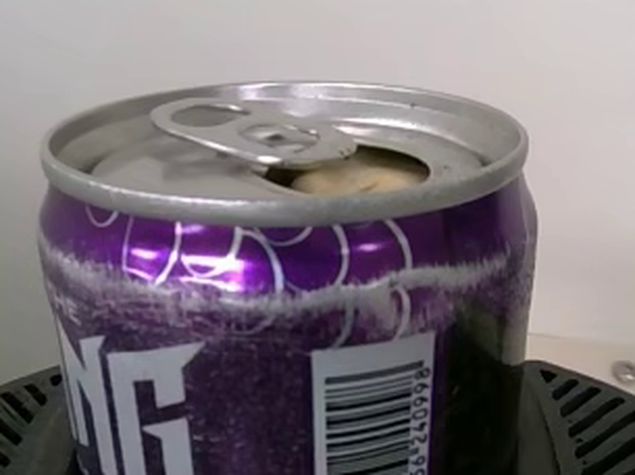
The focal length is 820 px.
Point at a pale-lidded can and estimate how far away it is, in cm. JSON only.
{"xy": [288, 265], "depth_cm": 7.5}
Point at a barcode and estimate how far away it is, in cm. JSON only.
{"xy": [371, 388], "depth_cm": 8.1}
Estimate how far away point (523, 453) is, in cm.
10.3
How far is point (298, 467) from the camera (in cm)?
8.3
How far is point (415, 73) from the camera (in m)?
0.332
